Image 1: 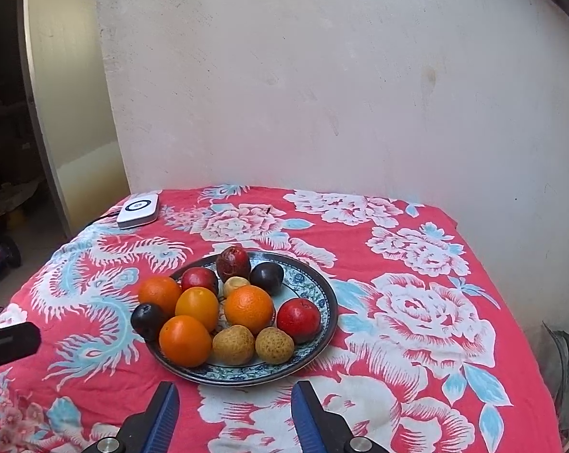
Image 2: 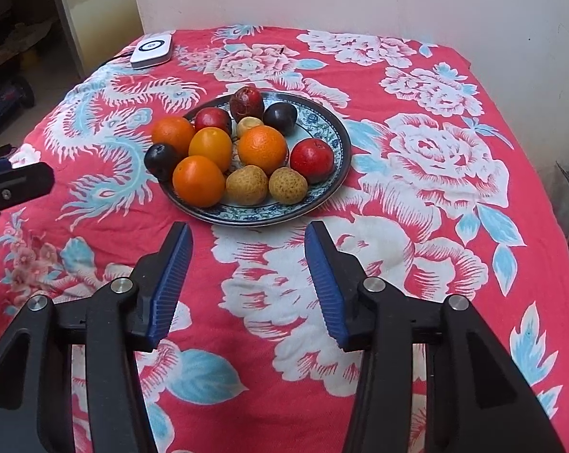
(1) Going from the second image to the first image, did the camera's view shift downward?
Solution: no
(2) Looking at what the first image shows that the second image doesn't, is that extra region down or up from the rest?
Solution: up
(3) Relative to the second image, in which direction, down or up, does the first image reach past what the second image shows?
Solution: up
